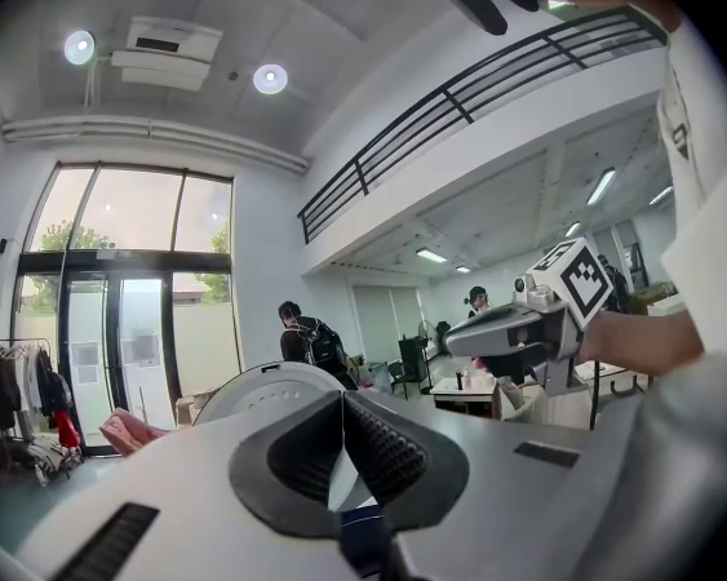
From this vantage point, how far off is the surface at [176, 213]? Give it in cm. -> Approximately 215.8 cm.
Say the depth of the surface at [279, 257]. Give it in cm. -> Approximately 313.2 cm.
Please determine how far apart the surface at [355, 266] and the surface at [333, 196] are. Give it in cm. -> Approximately 172.4 cm.
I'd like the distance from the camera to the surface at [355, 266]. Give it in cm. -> Approximately 443.2 cm.
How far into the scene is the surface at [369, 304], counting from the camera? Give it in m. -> Approximately 4.619 m.
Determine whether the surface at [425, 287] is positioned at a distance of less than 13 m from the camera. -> Yes.
